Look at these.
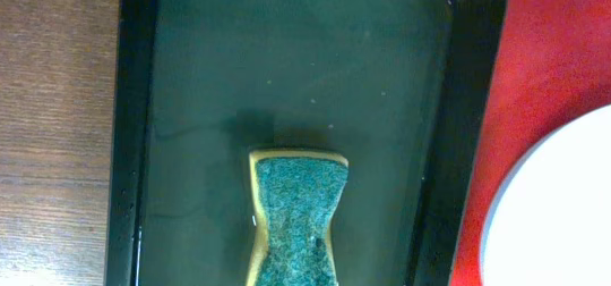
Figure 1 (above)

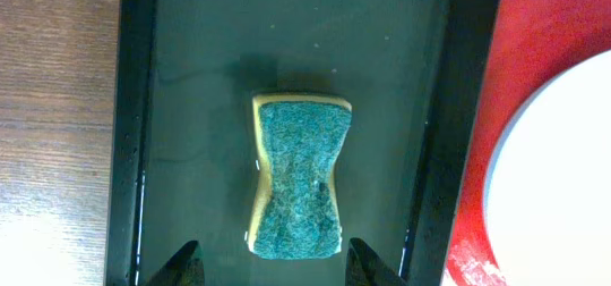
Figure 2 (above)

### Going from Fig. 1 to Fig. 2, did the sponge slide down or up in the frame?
up

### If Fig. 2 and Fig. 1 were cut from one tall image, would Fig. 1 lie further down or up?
up

